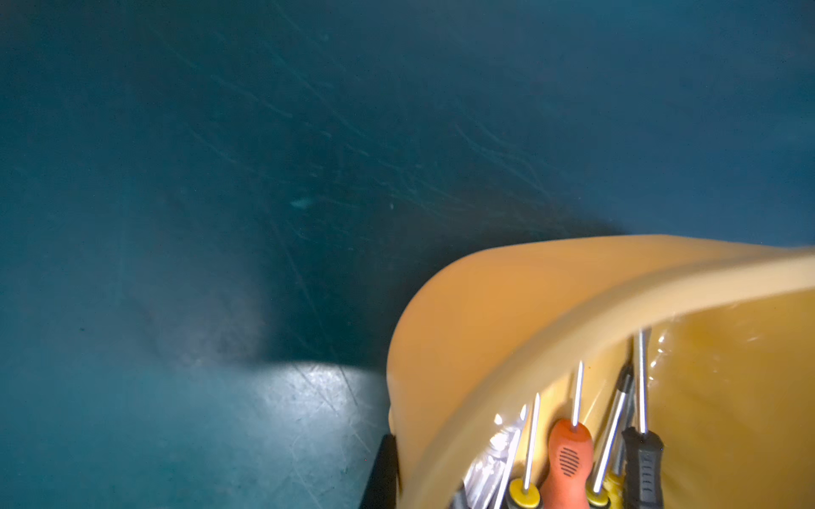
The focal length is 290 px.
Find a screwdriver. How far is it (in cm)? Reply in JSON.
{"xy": [570, 444], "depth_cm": 13.2}
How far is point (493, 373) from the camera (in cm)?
6.2
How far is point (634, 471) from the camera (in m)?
0.12
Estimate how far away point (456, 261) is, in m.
0.10
